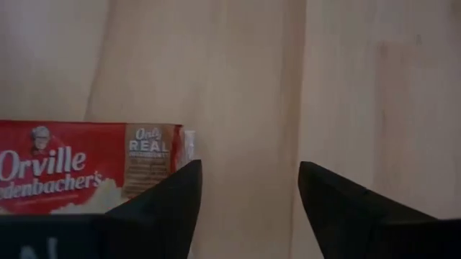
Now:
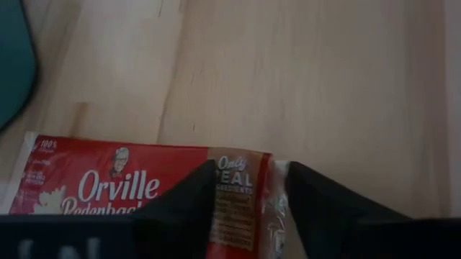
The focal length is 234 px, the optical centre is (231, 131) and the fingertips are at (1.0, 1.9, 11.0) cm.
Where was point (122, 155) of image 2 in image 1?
[41, 133]
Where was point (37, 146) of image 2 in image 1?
out of view
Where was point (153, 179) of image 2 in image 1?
[78, 153]
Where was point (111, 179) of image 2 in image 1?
[33, 157]
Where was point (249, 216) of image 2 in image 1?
[166, 175]
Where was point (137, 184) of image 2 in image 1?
[63, 159]
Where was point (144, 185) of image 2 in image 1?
[70, 159]
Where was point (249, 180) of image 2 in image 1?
[165, 146]
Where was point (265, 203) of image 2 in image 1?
[178, 162]
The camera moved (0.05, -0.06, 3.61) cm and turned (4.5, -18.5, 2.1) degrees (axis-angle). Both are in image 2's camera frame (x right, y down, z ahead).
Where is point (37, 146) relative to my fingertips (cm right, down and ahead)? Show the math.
In image 1: out of view, so can't triangulate
Depth ≈ 14.7 cm
Right of the camera ≈ -12.4 cm
Down from the camera ≈ 0.9 cm
Offset = (right, down, depth) - fingertips = (-12.4, 0.9, 14.7) - (1.0, 1.9, 11.0) = (-13.4, -1.0, 3.7) cm
Is that point where the fingertips would close? no
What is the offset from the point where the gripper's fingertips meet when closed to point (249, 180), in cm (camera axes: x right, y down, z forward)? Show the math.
In image 1: (165, 146)
Lens distortion: small
Corrected for the turn = (165, 146) rotated by (-4.5, 18.5, -2.1) degrees = (243, 165)
Parallax in y = 165 - 180 = -15 px
Pixels from centre = 165 - 131 = 34 px
Depth = (focal length × move down - pixels from centre × move ahead) / parallax = (234 × (-0.06) - 34 × 3.61) / (-15) = (-14.04 - 122.74) / (-15) = -136.78 / (-15) = 9.1 cm
Right of the camera = (x - centre x) × depth / focal length = (249 - 231) × 9.1 / 234 = 0.7 cm
Down from the camera = (y - centre y) × depth / focal length = (180 - 131) × 9.1 / 234 = 1.9 cm
Offset = (right, down, depth) - fingertips = (0.7, 1.9, 9.1) - (1.0, 1.9, 11.0) = (-0.3, 0.0, -1.9) cm
Is that point where the fingertips would close? yes
